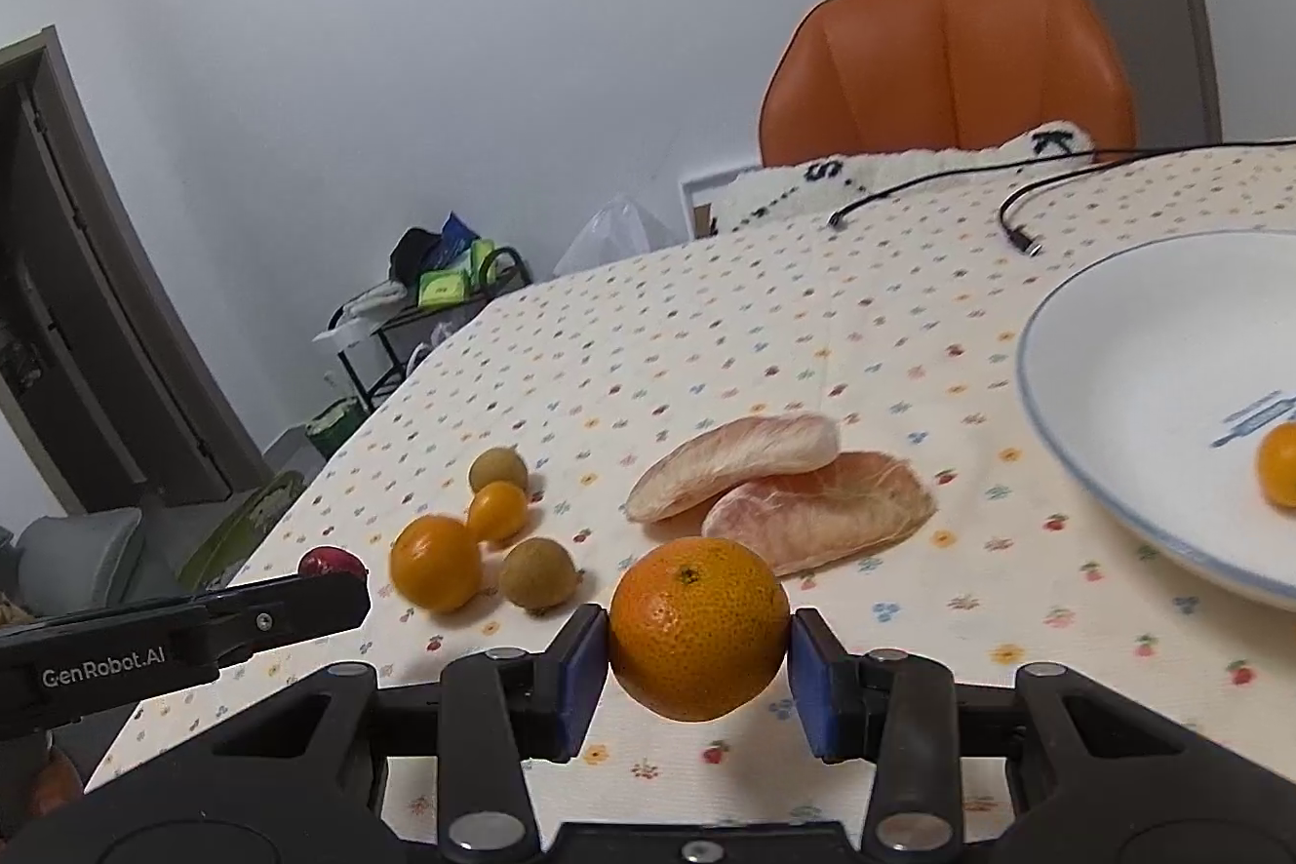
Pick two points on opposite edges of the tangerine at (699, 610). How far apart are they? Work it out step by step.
Physical size ~ 3.6 cm
Edge pixels: (696, 536), (704, 720)
Size in the image = sqrt((704 - 696)**2 + (720 - 536)**2) = 184 px
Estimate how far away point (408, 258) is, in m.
1.860
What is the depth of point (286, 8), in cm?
160.5
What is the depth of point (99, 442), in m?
2.653
